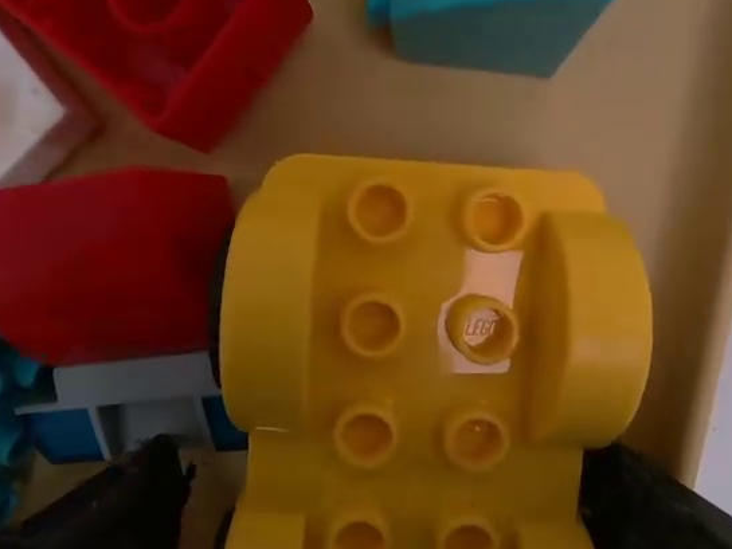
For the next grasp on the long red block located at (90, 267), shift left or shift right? Left
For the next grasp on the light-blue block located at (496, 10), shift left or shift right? Right
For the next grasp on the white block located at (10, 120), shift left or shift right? Left
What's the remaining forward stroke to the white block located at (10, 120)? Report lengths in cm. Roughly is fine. 2 cm
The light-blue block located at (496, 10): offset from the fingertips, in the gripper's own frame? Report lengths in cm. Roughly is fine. Right 2 cm; up 7 cm; forward 1 cm
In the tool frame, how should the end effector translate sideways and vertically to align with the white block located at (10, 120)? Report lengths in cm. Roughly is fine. Left 6 cm; up 6 cm
